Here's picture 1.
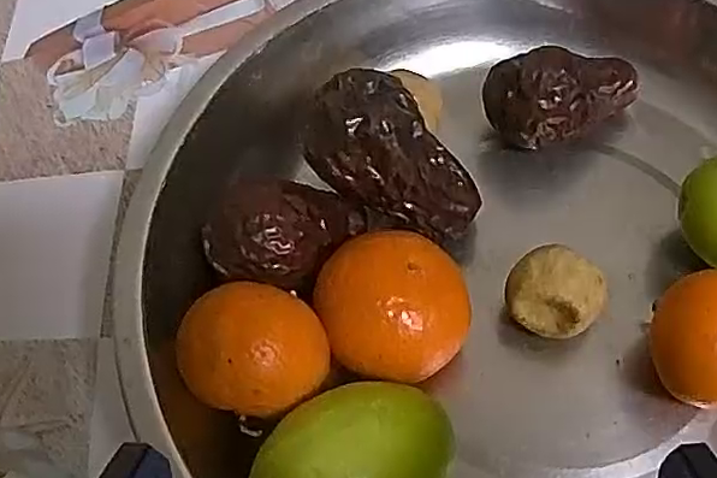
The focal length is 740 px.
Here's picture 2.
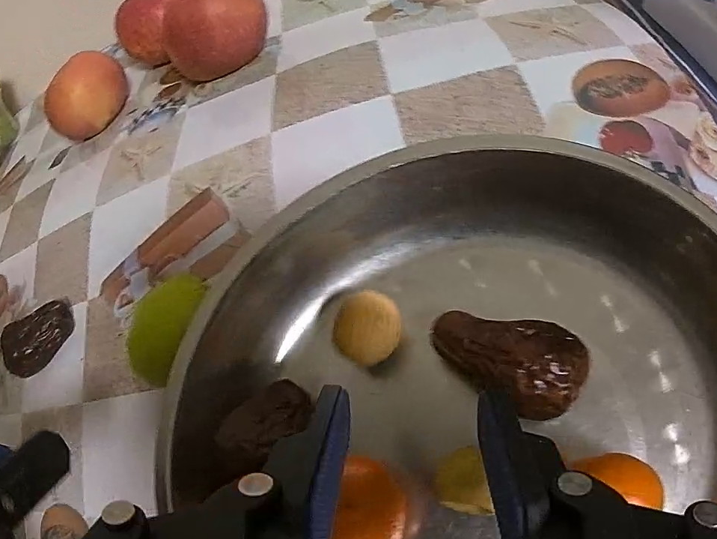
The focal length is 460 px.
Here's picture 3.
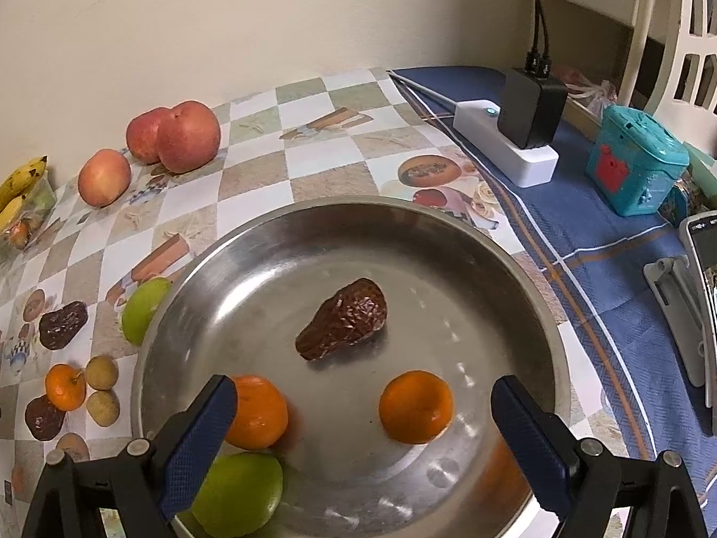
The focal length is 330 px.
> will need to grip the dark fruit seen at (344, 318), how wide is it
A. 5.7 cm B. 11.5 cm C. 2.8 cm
C
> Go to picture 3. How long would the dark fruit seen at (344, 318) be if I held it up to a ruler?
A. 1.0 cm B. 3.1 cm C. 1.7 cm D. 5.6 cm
D
